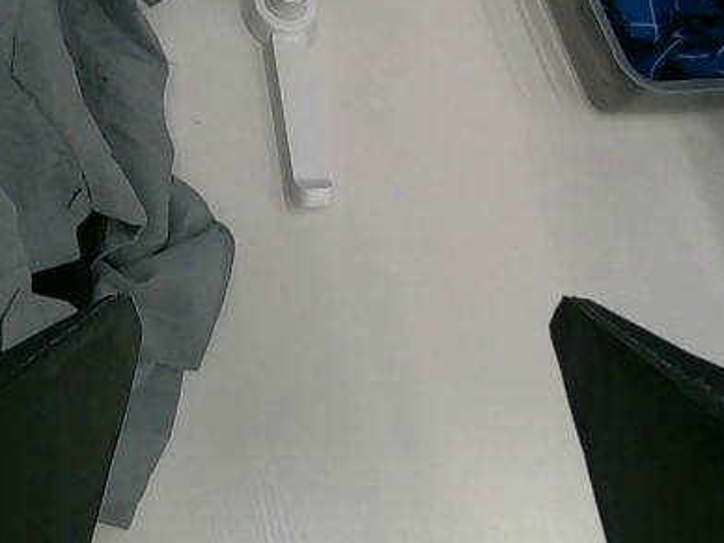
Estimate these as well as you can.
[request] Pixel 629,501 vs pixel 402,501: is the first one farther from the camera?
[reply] No
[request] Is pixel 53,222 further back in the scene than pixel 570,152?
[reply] No
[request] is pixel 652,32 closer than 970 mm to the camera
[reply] Yes
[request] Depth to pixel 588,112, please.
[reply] 700 mm
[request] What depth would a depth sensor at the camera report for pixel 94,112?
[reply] 481 mm
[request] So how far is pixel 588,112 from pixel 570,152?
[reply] 58 mm
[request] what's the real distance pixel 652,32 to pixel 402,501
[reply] 500 mm
